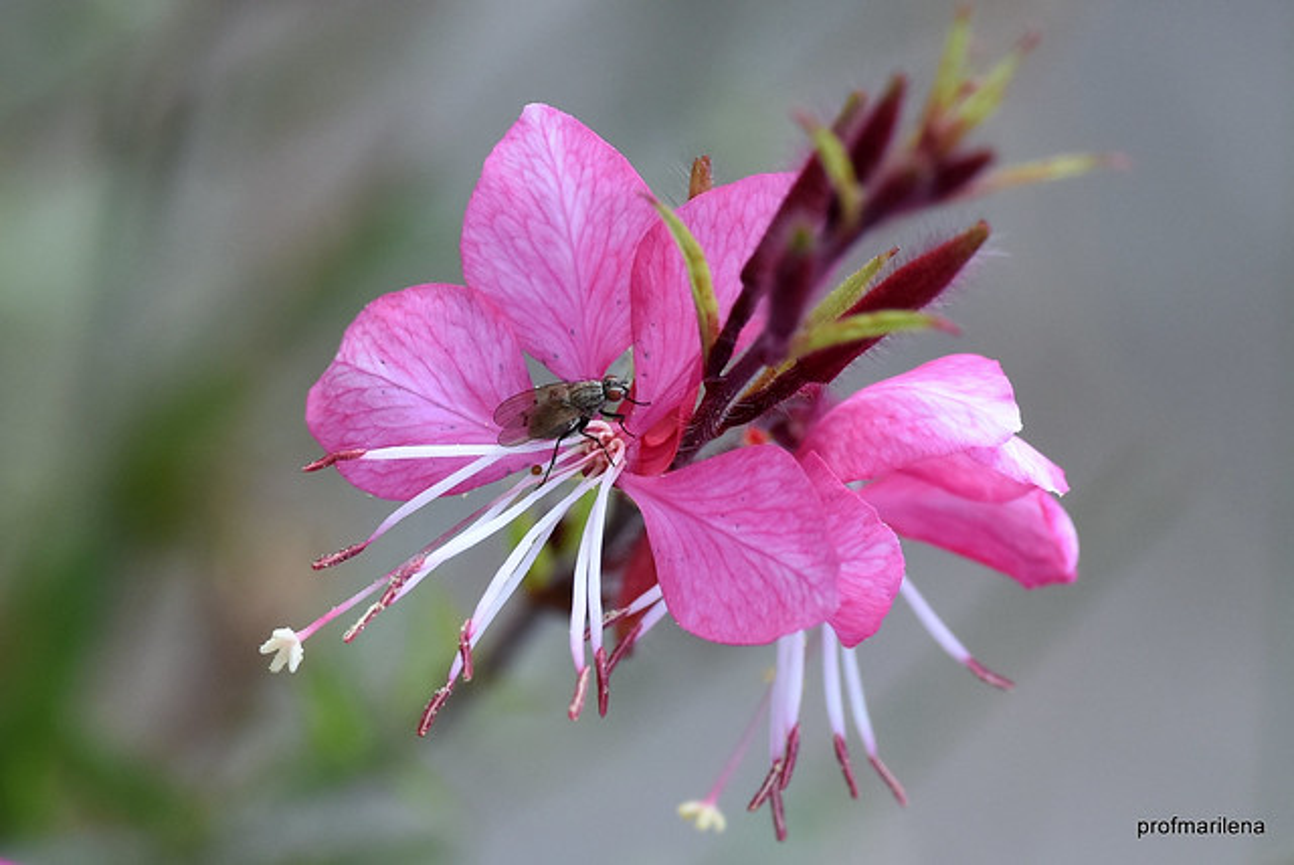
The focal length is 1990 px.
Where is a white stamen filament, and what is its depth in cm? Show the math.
Location: (486, 526)
Opposite edges: (399, 595), (577, 465)
Size in pixels = √((577 − 399)² + (595 − 465)²) = 220 px
Real size ≈ 1.1 cm
Distance from the camera = focal length × real size / size in pixels = 1990 × 1.1 / 220 = 9.9 cm
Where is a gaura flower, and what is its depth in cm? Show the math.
Location: (577, 330)
Opposite edges: (468, 209), (728, 639)
Size in pixels = √((728 − 468)² + (639 − 209)²) = 502 px
Real size ≈ 2.5 cm
Distance from the camera = focal length × real size / size in pixels = 1990 × 2.5 / 502 = 9.9 cm
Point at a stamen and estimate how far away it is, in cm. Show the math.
Location: (589, 577)
Opposite edges: (577, 671), (605, 471)
Size in pixels = √((605 − 577)² + (671 − 471)²) = 202 px
Real size ≈ 1.0 cm
Distance from the camera = focal length × real size / size in pixels = 1990 × 1.0 / 202 = 9.9 cm
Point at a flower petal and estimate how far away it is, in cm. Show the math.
Location: (557, 239)
Opposite edges: (540, 106), (575, 378)
Size in pixels = √((575 − 540)² + (378 − 106)²) = 274 px
Real size ≈ 1.4 cm
Distance from the camera = focal length × real size / size in pixels = 1990 × 1.4 / 274 = 10.2 cm
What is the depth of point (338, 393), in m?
0.10
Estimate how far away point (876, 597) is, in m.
0.09
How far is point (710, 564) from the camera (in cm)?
9.6
